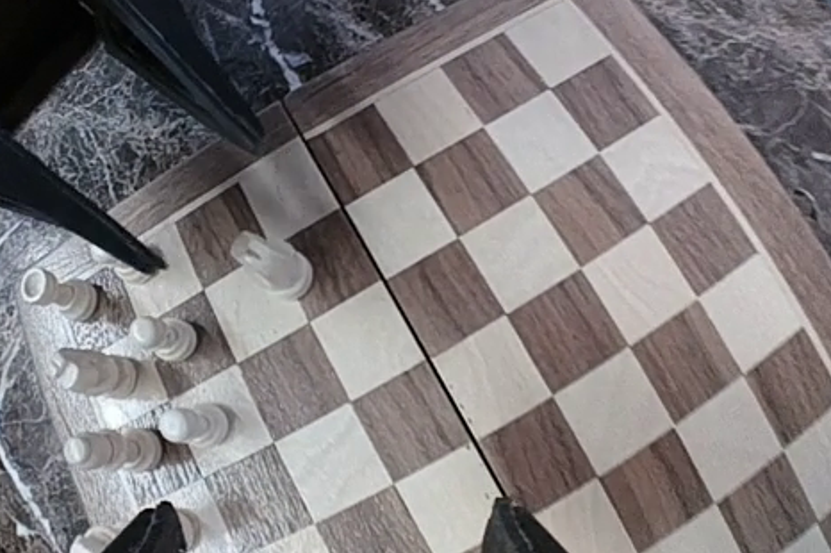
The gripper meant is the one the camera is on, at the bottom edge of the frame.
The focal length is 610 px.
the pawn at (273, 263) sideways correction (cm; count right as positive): -2.0
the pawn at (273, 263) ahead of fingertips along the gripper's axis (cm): 11.9
